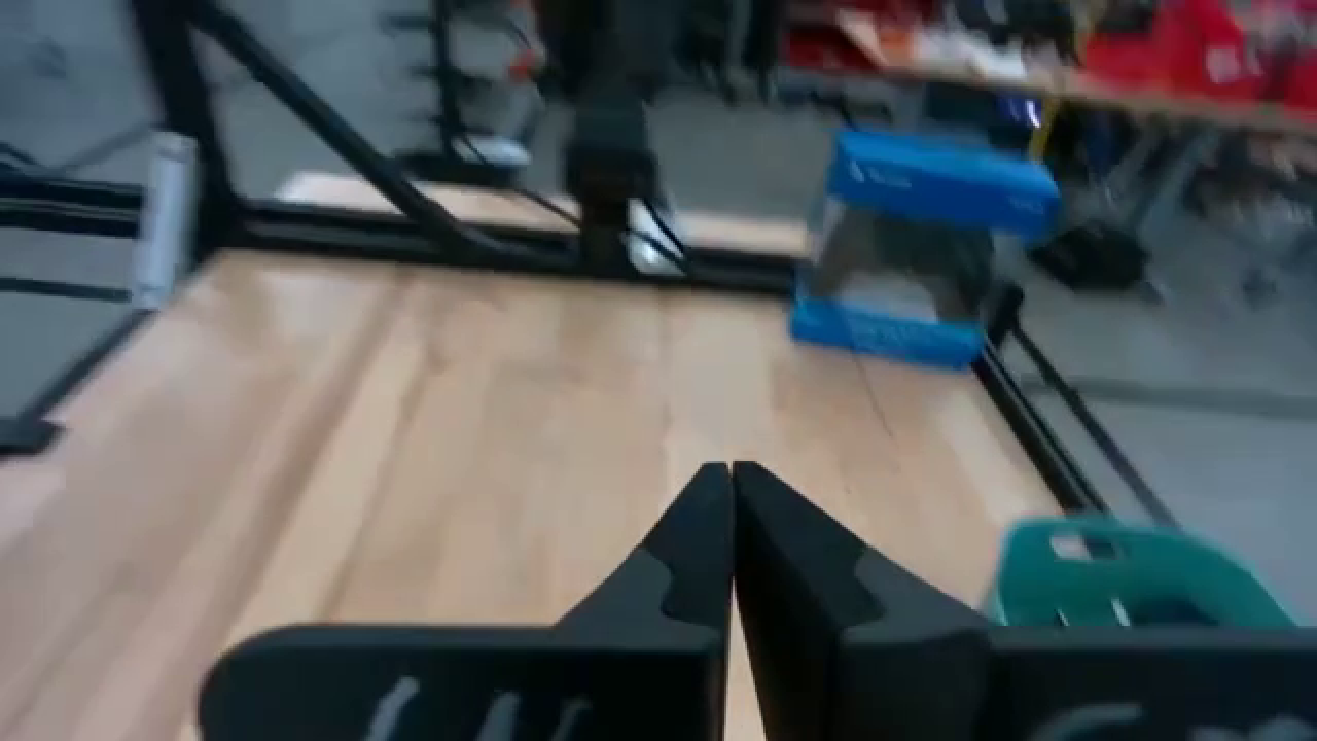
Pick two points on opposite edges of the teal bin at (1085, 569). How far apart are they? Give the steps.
Actual size ≈ 12.9 cm
Opposite edges: (999, 571), (1250, 573)
Size in the image = √((1250 − 999)² + (573 − 571)²) = 251 px
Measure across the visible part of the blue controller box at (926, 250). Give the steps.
Actual size ≈ 18.6 cm
Opposite edges: (904, 359), (949, 143)
Size in the image = √((949 − 904)² + (359 − 143)²) = 221 px
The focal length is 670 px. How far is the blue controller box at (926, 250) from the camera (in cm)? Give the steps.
Distance from the camera = focal length × actual size ÷ size in the image = 670 × 18.6 ÷ 221 = 56.4 cm
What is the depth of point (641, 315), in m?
0.620
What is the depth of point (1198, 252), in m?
3.030
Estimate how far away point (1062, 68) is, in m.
2.138
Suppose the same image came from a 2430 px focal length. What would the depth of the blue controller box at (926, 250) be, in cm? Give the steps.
Distance from the camera = focal length × actual size ÷ size in the image = 2430 × 18.6 ÷ 221 = 204.5 cm
